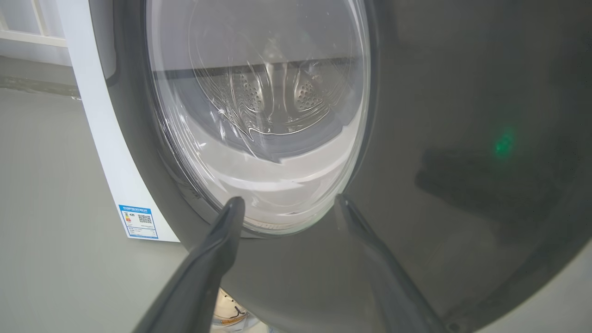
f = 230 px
What is the depth value of the spot at pixel (129,283)? -> 47.4 centimeters
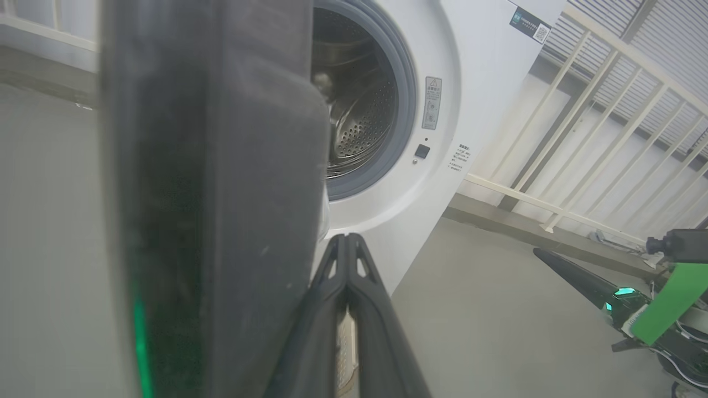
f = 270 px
What is the depth value of the spot at pixel (383,132)? -> 47.3 centimeters
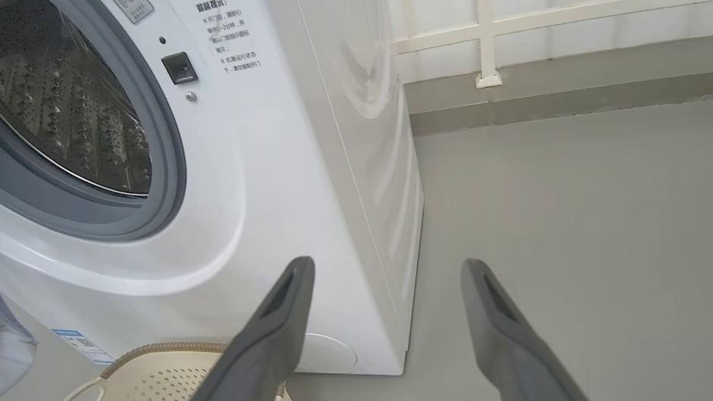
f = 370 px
What is the depth value of the spot at pixel (318,166)? -> 30.6 centimeters
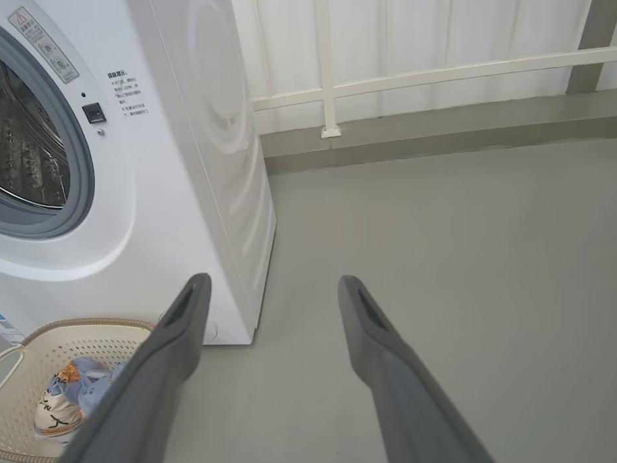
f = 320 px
What is the depth value of the spot at pixel (212,124)? -> 45.4 centimeters
